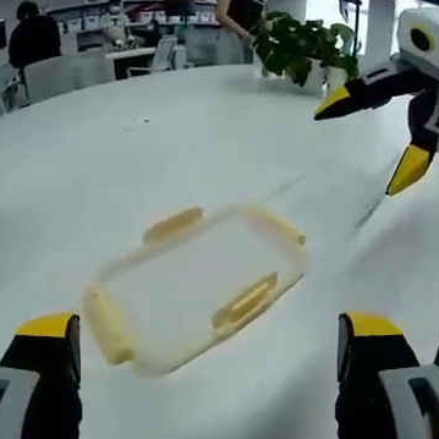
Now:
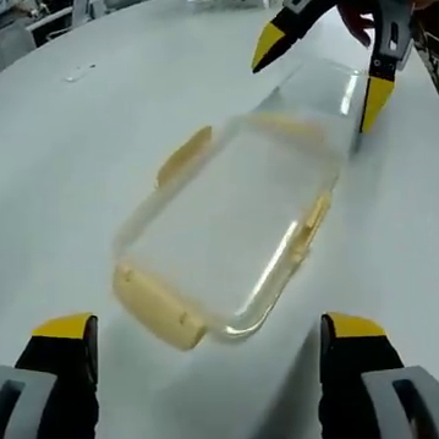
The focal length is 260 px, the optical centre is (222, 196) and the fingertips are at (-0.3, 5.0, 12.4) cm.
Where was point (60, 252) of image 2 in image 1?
[58, 263]
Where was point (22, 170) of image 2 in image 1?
[56, 188]
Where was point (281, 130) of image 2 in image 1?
[269, 227]
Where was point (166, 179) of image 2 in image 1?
[151, 241]
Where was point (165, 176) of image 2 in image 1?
[150, 239]
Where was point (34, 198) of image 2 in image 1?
[56, 214]
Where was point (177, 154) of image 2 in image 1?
[164, 224]
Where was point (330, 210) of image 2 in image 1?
[277, 304]
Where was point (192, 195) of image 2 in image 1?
[168, 259]
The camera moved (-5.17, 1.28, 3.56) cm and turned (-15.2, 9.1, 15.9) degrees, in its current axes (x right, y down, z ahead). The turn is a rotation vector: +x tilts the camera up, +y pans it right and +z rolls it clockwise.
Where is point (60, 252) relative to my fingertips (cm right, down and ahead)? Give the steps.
Same point in image 1: (58, 263)
Lens distortion: too large to triangulate
Estimated depth ~ 16.4 cm
Right of the camera ~ -12.1 cm
Down from the camera ~ 4.2 cm
Offset = (right, down, depth) - fingertips = (-12.1, 4.2, 16.4) - (-0.3, 5.0, 12.4) = (-11.8, -0.8, 4.0) cm
Would the fingertips close on that exact spot? no
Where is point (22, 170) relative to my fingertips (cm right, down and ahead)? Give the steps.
Same point in image 1: (56, 188)
Lens distortion: too large to triangulate
Estimated depth ~ 22.6 cm
Right of the camera ~ -22.3 cm
Down from the camera ~ -2.9 cm
Offset = (right, down, depth) - fingertips = (-22.3, -2.9, 22.6) - (-0.3, 5.0, 12.4) = (-22.0, -7.9, 10.2) cm
Would the fingertips close on that exact spot? no
